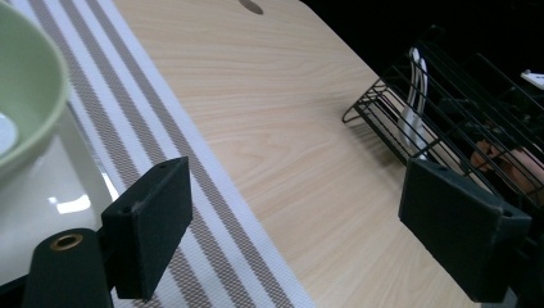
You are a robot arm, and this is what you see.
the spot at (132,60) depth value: 244 mm.
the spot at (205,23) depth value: 356 mm.
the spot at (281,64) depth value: 393 mm.
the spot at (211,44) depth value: 331 mm.
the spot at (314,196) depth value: 255 mm.
